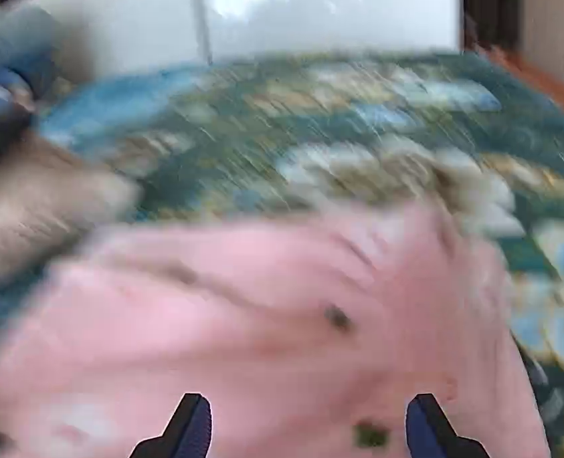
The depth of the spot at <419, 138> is 21 inches.
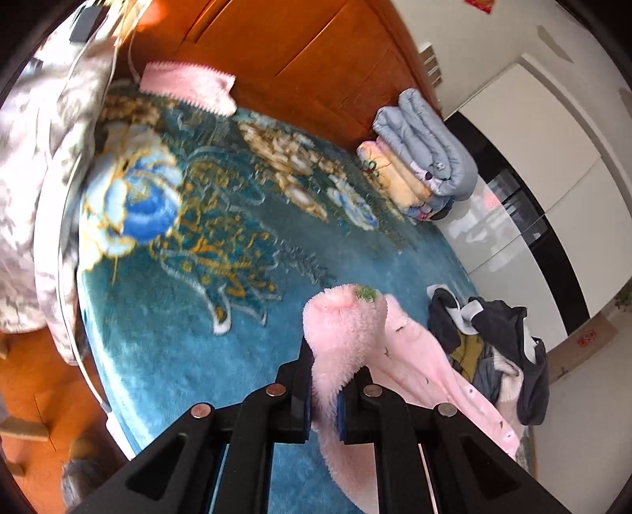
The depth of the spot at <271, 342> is 8 inches.
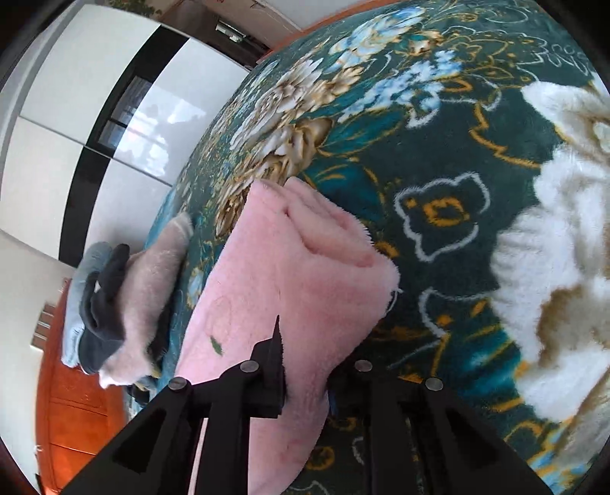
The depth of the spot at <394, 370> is 4 inches.
